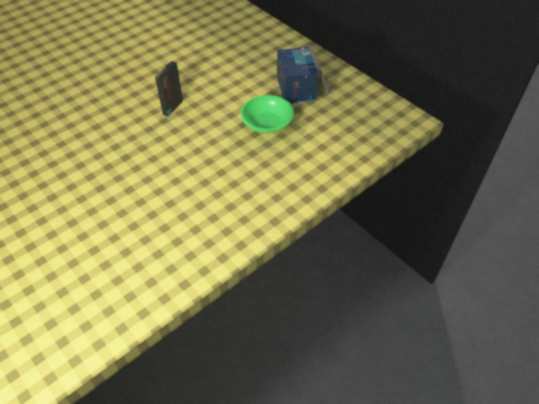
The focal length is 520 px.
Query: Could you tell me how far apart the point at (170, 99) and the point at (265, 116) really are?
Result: 16.8 cm.
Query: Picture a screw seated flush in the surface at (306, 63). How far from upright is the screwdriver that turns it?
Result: 0 deg.
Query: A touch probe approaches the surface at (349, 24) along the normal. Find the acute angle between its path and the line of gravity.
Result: 90 deg.
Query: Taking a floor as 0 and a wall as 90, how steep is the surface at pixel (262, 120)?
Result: 0 deg.
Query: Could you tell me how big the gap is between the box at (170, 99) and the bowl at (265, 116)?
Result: 11.7 cm.
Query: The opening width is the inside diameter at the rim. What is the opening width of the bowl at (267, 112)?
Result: 8.3 cm.
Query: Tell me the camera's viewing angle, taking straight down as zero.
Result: 39 deg.
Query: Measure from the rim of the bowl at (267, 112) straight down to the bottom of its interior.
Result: 2.1 cm.
